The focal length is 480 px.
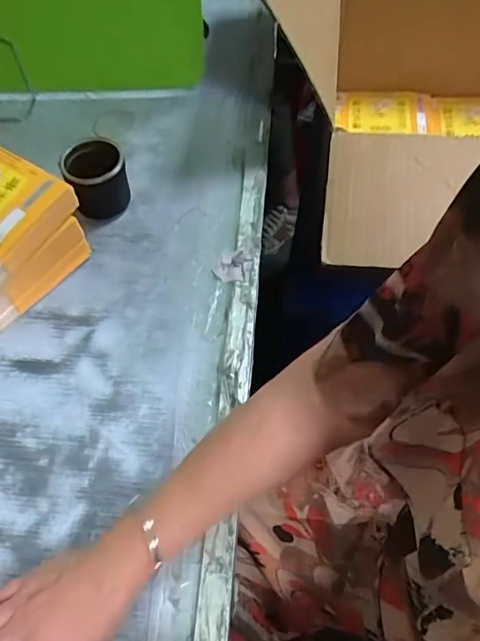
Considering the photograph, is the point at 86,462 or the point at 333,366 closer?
the point at 333,366

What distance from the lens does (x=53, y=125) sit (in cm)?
63.3

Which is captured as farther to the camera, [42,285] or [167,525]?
[42,285]

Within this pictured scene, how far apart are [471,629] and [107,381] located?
33.8 cm

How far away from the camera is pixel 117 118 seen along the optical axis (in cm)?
63.7

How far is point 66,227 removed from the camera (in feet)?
1.59

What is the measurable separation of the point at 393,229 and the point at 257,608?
42.0cm

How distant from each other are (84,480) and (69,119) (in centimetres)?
46.6

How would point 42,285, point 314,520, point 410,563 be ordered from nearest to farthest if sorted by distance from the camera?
point 410,563 → point 314,520 → point 42,285

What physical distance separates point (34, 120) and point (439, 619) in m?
0.67

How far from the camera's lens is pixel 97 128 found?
0.63 meters

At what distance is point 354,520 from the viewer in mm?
408

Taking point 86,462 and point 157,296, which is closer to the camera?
point 86,462

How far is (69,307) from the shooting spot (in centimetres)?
48.3

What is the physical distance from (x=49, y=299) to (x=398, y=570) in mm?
404

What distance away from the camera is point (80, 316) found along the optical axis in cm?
47.7

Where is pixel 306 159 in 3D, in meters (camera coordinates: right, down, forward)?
(0.159, -0.383, 1.268)

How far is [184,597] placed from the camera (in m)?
0.33

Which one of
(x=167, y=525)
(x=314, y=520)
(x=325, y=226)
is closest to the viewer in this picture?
(x=167, y=525)

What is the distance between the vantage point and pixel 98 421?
415mm

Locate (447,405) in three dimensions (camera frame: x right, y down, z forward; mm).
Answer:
(105, 45, 244)

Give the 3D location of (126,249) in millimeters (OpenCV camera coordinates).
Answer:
(-124, -73, 529)

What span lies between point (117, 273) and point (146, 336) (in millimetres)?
89
